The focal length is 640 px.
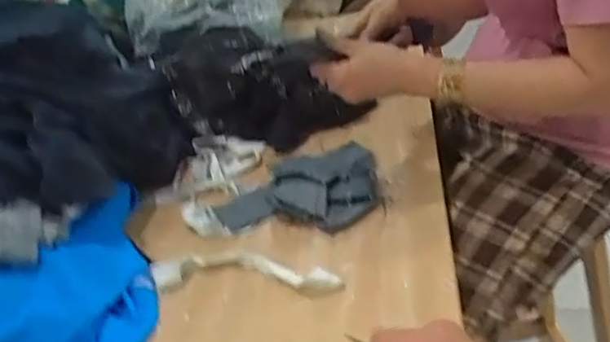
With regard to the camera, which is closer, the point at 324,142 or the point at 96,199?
the point at 96,199

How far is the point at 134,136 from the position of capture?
0.883 m

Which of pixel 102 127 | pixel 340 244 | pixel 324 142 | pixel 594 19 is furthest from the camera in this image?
pixel 324 142

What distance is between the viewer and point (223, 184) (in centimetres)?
87.1

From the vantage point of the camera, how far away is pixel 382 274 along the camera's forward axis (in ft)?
2.300

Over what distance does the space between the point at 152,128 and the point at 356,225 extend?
1.099ft

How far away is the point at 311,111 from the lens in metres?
0.986

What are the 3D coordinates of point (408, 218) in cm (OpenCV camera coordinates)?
(12.7, 5.8, 77.9)

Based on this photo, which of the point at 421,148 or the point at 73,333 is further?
the point at 421,148

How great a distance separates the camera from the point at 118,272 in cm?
72.6

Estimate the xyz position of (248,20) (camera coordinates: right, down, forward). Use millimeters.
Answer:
(-82, -217, 924)

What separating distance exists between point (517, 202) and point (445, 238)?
93mm

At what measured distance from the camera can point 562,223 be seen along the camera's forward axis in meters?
0.737

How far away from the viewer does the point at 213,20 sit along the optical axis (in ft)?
2.881

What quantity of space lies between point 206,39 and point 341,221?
335mm

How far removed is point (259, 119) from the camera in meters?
1.019

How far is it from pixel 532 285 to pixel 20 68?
65.3 centimetres

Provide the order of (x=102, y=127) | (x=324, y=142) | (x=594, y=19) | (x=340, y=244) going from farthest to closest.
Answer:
(x=324, y=142)
(x=102, y=127)
(x=340, y=244)
(x=594, y=19)

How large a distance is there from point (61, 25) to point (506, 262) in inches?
23.11

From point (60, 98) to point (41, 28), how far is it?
0.304 feet

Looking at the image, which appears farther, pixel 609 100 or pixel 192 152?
pixel 192 152

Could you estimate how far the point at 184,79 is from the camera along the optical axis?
37.56 inches

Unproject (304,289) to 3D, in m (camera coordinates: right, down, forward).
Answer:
(0.000, 0.125, 0.675)
